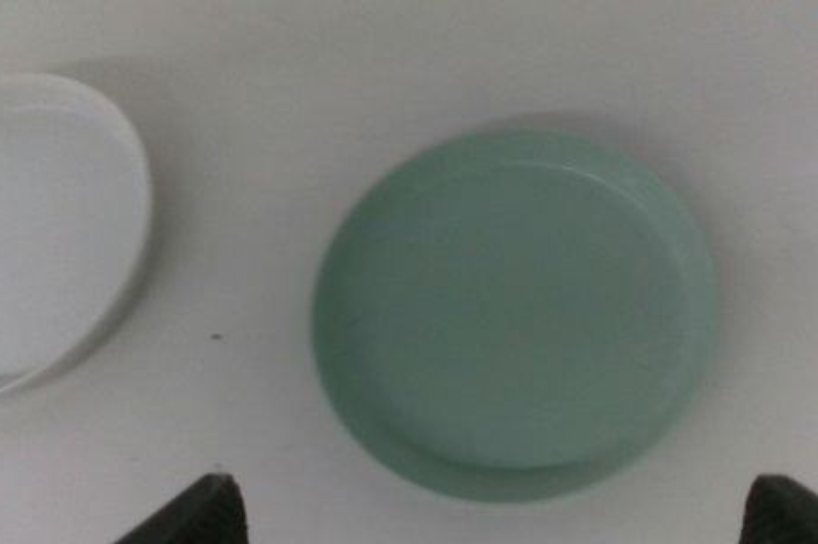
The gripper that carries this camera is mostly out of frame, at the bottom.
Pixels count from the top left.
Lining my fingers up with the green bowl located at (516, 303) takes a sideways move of 2.6 cm right.
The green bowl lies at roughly 39.5 cm from the camera.
